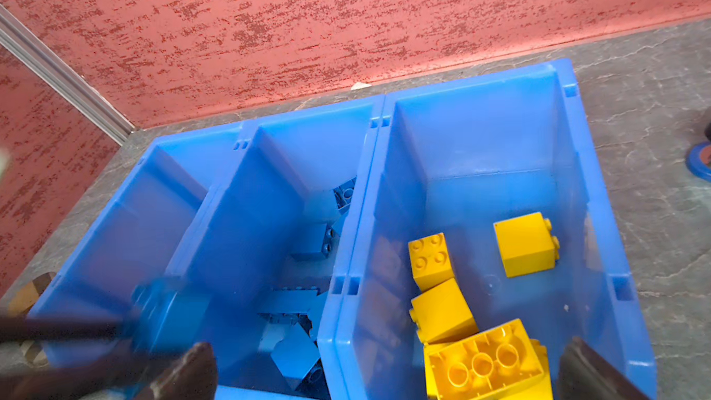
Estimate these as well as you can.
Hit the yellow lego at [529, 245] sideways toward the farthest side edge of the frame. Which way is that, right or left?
left
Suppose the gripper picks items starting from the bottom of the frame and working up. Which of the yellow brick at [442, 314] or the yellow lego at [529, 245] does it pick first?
the yellow brick
